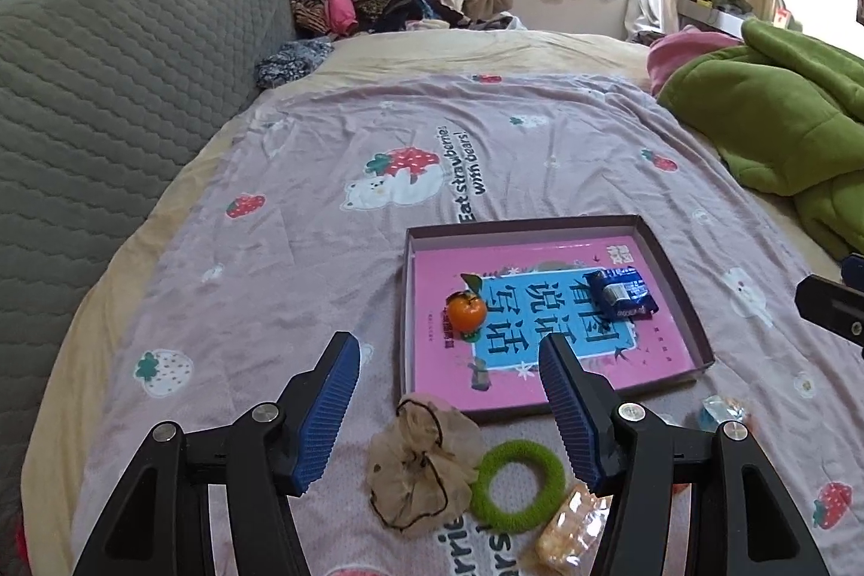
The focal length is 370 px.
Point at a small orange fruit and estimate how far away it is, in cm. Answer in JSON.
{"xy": [466, 309], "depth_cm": 35.0}
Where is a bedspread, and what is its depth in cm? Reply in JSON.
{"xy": [286, 252], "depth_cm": 44.1}
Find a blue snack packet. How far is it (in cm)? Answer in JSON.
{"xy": [619, 291], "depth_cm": 35.5}
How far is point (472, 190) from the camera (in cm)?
52.6
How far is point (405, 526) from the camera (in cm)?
21.0
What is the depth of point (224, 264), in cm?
42.4
